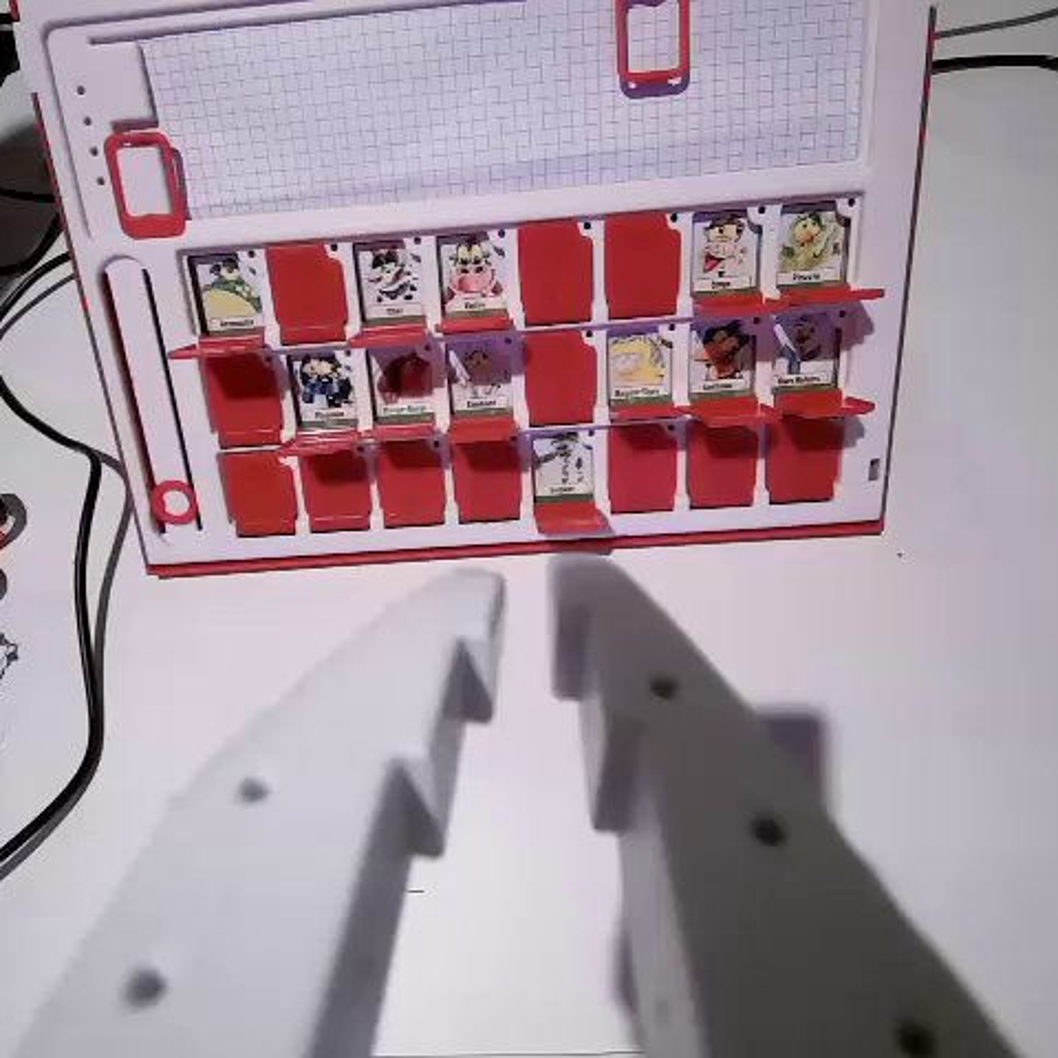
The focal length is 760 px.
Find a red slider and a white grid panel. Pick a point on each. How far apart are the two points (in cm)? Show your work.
Red slider: pixel (651, 47), depth ≈ 25.8 cm
White grid panel: pixel (413, 102), depth ≈ 26.5 cm
Difference across the image ≈ 8.2 cm
Depth difference = 26.5 - 25.8 = 0.7 cm
Total distance = sqrt(difference across the image^2 + depth difference^2) = sqrt(8.2^2 + 0.7^2) = 8.2 cm
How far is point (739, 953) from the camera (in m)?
0.050
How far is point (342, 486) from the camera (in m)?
0.310
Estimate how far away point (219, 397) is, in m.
0.299
